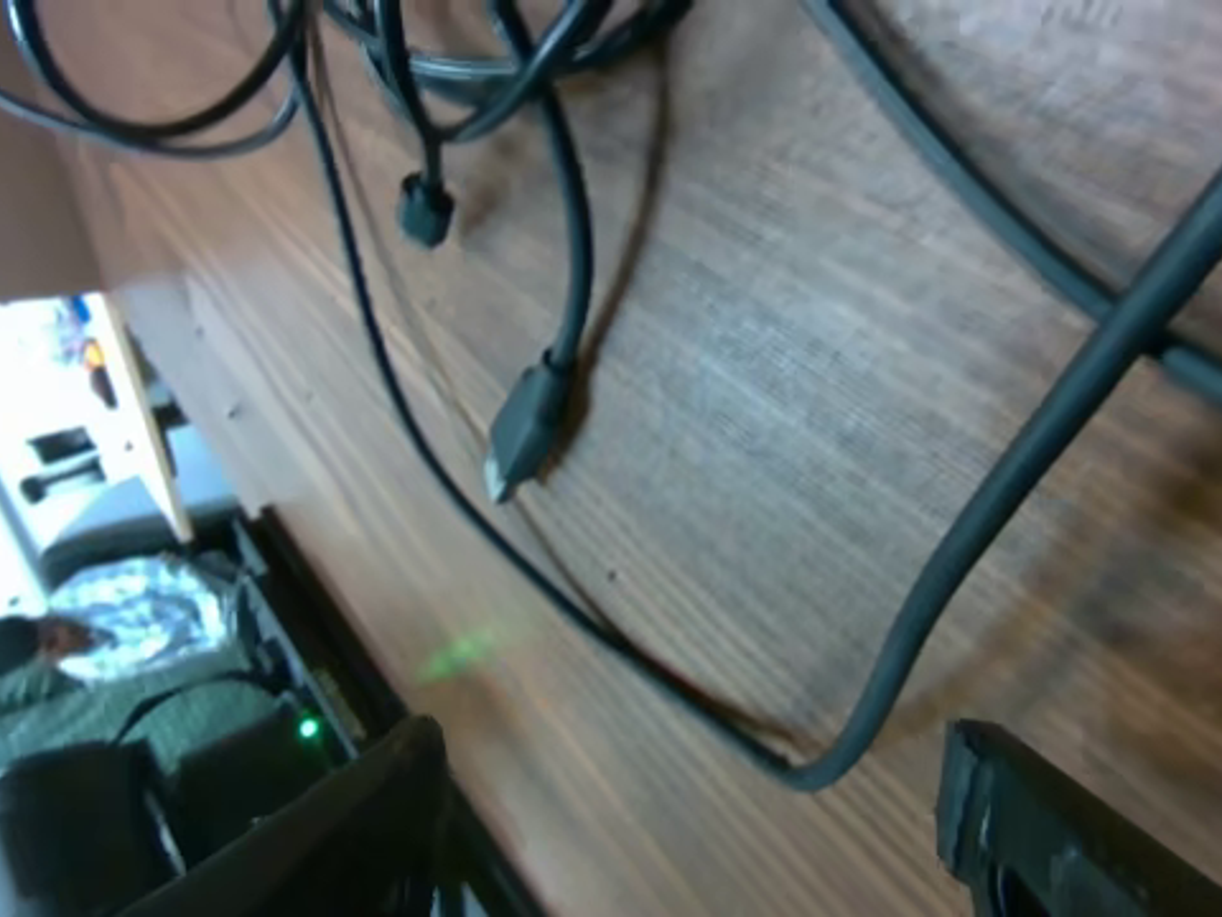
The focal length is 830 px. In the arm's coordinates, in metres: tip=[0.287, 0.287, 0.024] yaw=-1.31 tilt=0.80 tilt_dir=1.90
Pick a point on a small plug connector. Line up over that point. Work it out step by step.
Small plug connector: pixel (525, 429)
Spot straight below the gripper: (871, 637)
Gap right in the picture ≈ -0.085 m
Gap up in the picture ≈ 0.004 m
Picture right, in the arm's axes = (cos(yaw), sin(yaw)) = (cos(-1.31), sin(-1.31)) = (0.258, -0.966)
Picture up, in the arm's axes = (-sin(yaw), cos(yaw)) = (0.966, 0.258)
Move = gap right × picture right + gap up × picture up = -0.085 × (0.258, -0.966) + 0.004 × (0.966, 0.258) = (-0.018, 0.083) m
New position = tip + move = (0.287, 0.287) + (-0.018, 0.083) = (0.269, 0.370) m
Length of the move = √((-0.018)² + 0.083²) = 0.085 m
Lined up before moving (within 0.02 m)? 0.085 ≥ 0.02, so no
